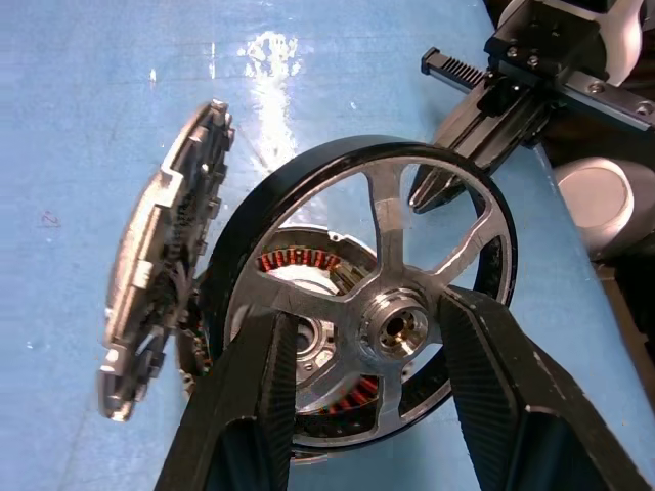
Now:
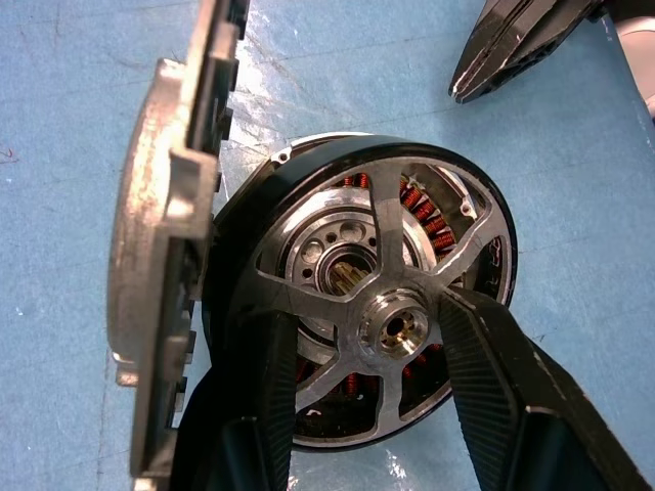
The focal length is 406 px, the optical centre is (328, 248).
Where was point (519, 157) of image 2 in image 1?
hidden
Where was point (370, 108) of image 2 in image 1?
[341, 214]
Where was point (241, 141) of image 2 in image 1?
hidden
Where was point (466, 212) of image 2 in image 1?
hidden
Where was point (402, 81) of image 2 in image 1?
hidden
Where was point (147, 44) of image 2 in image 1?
hidden
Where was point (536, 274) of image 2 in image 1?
hidden
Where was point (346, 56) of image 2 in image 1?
hidden
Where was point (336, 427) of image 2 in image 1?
moved
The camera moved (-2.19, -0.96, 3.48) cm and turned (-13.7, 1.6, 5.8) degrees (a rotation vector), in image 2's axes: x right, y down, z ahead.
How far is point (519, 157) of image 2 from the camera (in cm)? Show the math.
Match in image 1: hidden, so can't triangulate
Estimated depth ≈ 17.8 cm
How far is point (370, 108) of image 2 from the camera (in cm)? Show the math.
Match in image 1: (341, 214)
Lens distortion: small
Corrected for the turn = (341, 214) rotated by (13.7, -1.6, -5.8) degrees = (321, 112)
Shift in x = 321 − 370 = -49 px
Pixels from centre = 321 − 328 = -7 px
Depth = (focal length × move right − pixels from centre × move ahead) ÷ shift = (406 × (-2.19) − (-7) × 3.48) ÷ (-49) = (-889.14 − (-24.36)) ÷ (-49) = -864.78 ÷ (-49) = 17.6 cm
